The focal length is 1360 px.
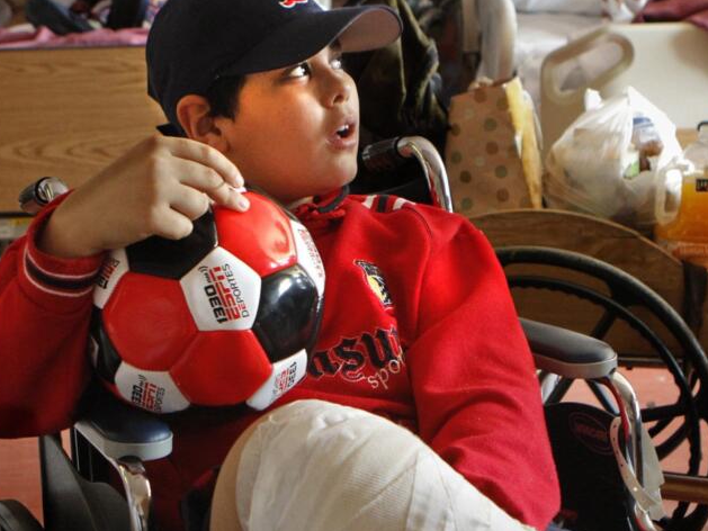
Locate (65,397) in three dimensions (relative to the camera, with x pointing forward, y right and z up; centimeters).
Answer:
(117, -25, -11)

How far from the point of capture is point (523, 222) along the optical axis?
188 centimetres

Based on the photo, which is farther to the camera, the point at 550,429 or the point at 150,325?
the point at 550,429

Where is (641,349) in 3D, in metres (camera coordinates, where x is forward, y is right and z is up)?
(1.83, 0.39, -0.11)

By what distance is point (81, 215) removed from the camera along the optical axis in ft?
3.53

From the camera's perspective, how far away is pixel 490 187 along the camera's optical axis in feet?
6.68

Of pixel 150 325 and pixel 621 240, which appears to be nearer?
pixel 150 325

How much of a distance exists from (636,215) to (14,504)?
1049 millimetres

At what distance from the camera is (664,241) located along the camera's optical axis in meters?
1.90

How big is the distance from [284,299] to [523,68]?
9.76ft

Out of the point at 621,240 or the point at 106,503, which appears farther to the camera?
the point at 621,240

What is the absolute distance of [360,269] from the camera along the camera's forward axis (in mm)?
1245

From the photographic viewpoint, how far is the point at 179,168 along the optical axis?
1063 millimetres

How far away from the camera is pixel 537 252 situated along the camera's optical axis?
1777 mm

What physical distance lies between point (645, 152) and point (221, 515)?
3.77 feet

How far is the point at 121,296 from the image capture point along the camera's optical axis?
1085mm

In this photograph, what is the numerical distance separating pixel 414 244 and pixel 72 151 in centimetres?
200

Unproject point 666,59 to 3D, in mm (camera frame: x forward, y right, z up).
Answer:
(2859, 661, 436)

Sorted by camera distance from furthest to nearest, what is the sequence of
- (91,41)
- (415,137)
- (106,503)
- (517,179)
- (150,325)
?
(91,41), (517,179), (415,137), (106,503), (150,325)

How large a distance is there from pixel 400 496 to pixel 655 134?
1.19 m

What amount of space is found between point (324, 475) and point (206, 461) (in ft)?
1.09

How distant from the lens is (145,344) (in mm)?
1073

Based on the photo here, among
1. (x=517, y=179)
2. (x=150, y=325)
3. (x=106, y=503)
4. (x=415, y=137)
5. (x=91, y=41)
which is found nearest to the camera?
(x=150, y=325)
